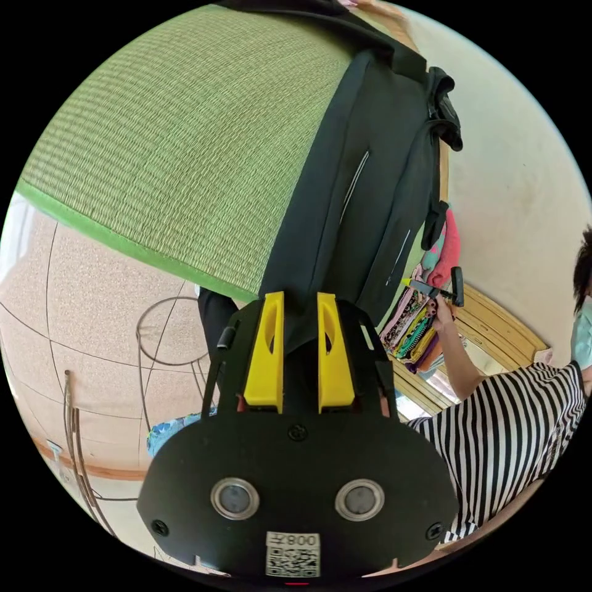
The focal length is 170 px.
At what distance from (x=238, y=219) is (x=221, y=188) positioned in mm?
35

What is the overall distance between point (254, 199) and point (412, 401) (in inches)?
64.37

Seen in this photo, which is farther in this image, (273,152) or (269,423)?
(273,152)

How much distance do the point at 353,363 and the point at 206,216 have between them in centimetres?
16.0

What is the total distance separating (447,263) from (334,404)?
0.87 metres

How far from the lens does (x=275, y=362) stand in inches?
2.96

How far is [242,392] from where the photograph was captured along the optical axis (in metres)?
0.06

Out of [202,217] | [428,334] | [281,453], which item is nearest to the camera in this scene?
[281,453]

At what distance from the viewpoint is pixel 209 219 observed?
0.439 feet

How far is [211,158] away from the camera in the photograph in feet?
0.35

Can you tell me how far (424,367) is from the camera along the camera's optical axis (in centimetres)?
60.1

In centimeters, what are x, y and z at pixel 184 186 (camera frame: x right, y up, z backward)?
(-9.6, 9.3, -10.4)

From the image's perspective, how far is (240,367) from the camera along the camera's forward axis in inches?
2.85

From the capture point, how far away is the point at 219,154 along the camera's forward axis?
0.11m

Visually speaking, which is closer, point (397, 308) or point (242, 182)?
point (242, 182)

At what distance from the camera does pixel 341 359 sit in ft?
0.25

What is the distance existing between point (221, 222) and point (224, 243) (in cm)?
2.0

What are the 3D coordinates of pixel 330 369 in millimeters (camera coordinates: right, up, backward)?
(13, -30, -73)

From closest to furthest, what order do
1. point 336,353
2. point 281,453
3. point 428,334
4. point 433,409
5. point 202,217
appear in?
point 281,453 < point 336,353 < point 202,217 < point 428,334 < point 433,409

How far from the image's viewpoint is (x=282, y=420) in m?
0.05

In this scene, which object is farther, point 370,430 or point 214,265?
point 214,265

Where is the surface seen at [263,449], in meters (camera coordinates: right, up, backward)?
(-0.012, -0.046, -0.041)
